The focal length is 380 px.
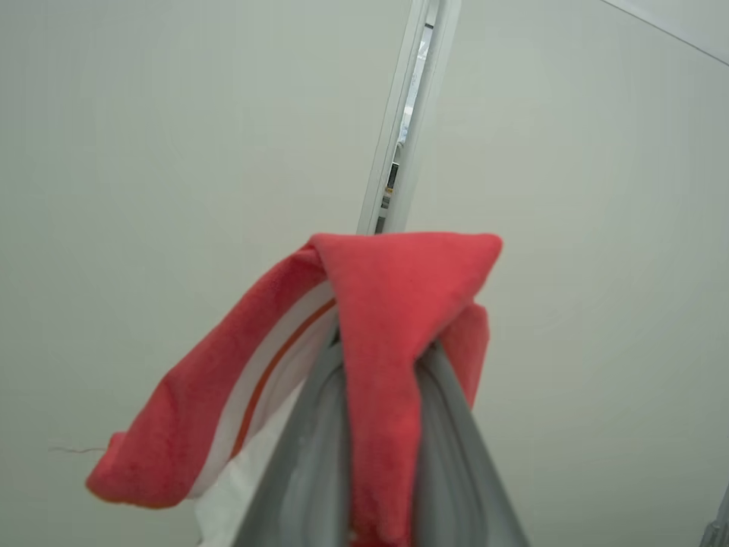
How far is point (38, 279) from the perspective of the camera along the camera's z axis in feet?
1.77

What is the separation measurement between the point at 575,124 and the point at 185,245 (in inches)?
27.38

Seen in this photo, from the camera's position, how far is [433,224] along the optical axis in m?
0.62

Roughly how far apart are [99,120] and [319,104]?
1.010 ft

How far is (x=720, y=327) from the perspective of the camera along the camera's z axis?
0.79m

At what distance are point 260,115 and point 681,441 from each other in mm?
1152

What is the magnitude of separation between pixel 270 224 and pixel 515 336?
1.611ft

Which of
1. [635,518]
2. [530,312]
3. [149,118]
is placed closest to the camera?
[149,118]

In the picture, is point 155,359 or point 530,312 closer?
point 155,359

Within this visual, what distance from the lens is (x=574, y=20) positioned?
61.1 centimetres

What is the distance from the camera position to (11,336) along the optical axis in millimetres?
542

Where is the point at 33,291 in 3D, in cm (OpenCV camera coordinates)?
(-47.2, 2.6, 53.9)

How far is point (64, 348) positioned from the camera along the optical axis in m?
0.56

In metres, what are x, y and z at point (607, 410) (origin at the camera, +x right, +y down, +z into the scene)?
(0.524, 0.298, 0.768)

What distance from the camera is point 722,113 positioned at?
699 millimetres

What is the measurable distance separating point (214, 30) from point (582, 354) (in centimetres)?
85.9

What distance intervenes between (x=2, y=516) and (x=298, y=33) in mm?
876

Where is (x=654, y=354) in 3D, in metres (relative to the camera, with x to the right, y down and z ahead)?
(0.633, 0.178, 0.767)

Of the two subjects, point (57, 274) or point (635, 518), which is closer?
point (57, 274)

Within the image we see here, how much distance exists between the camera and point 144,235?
0.56m

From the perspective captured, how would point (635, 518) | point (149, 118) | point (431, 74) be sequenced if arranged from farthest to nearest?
point (635, 518) → point (431, 74) → point (149, 118)

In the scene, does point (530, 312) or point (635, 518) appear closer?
point (530, 312)

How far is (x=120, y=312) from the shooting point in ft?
1.86
